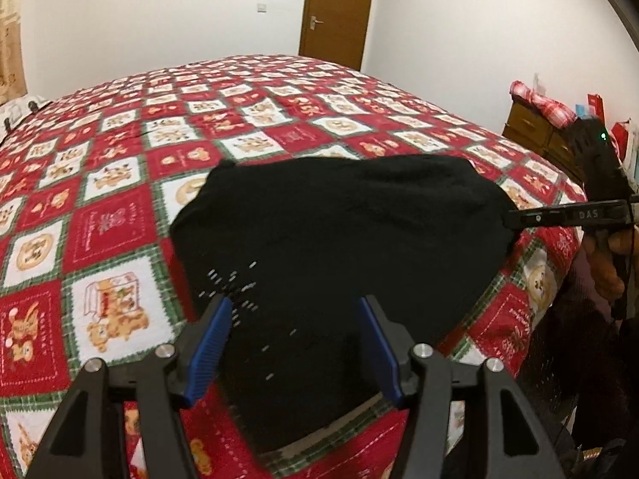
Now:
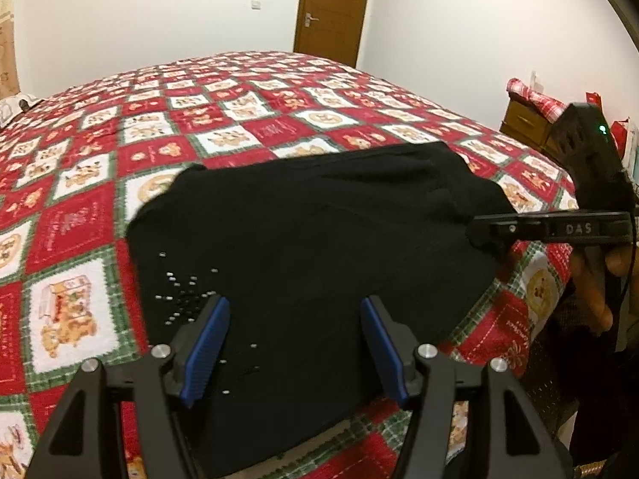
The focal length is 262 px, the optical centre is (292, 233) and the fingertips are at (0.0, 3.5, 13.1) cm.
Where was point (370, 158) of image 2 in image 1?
[389, 160]
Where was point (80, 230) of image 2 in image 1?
[120, 229]
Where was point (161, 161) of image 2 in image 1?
[193, 165]
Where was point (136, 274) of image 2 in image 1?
[183, 270]
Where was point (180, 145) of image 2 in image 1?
[208, 150]
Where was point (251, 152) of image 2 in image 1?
[276, 158]
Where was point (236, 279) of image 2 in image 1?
[272, 274]
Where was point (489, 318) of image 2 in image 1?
[494, 306]
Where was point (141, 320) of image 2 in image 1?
[194, 312]
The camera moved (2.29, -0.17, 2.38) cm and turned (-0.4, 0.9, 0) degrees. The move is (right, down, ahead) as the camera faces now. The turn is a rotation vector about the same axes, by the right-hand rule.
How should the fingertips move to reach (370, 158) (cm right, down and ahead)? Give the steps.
Match in image 1: (389, 160)
Lens distortion: too large to triangulate
Estimated depth ≈ 21.9 cm
Right of the camera ≈ 7.0 cm
Down from the camera ≈ -6.7 cm
From the fingertips = (right, down, depth) − fingertips = (7.0, -6.7, 21.9) − (0.0, 3.5, 13.1) = (7.0, -10.2, 8.8) cm
Between the fingers? no
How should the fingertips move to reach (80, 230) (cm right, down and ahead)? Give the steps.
Match in image 1: (120, 229)
Lens distortion: too large to triangulate
Estimated depth ≈ 16.0 cm
Right of the camera ≈ -17.1 cm
Down from the camera ≈ -0.3 cm
From the fingertips = (right, down, depth) − fingertips = (-17.1, -0.3, 16.0) − (0.0, 3.5, 13.1) = (-17.1, -3.8, 2.9) cm
Between the fingers? no
